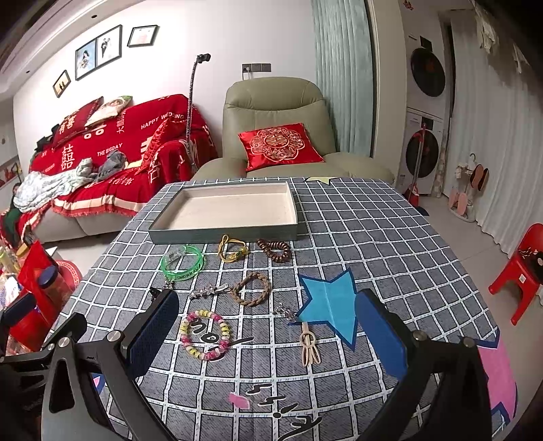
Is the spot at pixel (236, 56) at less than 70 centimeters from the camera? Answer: no
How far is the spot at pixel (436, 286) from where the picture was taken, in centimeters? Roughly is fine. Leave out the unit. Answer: 25
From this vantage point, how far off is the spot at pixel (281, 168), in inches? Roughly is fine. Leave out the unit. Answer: 39
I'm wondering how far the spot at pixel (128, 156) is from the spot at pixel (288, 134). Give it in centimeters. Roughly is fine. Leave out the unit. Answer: 131
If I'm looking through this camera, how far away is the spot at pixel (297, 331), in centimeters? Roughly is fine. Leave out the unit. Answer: 23
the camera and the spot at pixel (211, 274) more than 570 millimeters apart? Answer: no
